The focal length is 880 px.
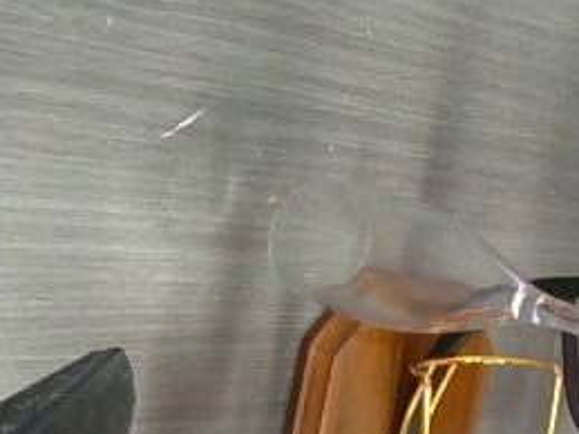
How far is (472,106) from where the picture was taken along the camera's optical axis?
0.505 m

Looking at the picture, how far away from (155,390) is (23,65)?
163 millimetres

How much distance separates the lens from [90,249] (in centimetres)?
40.5

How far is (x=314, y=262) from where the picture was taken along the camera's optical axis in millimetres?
461

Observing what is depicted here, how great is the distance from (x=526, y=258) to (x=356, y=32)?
192 millimetres

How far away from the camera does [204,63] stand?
41.8 centimetres

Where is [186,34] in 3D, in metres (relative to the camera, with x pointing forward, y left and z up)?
(0.411, 0.046, 0.083)

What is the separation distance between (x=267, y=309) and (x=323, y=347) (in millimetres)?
38

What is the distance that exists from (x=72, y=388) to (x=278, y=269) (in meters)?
0.335

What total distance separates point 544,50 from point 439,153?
9.9 centimetres

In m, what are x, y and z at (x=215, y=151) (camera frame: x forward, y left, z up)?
(0.428, 0.034, 0.031)

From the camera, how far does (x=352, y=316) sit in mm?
461

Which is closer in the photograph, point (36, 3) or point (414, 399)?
point (36, 3)

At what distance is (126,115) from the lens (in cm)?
40.3

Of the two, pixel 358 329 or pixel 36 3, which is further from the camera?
pixel 358 329

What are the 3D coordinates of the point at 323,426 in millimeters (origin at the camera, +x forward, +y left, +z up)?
(470, -19, -114)

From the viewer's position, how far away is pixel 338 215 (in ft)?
1.518

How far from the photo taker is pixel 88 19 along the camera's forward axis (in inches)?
15.28

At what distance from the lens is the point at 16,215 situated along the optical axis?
0.386m

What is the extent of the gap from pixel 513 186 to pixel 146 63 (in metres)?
0.244
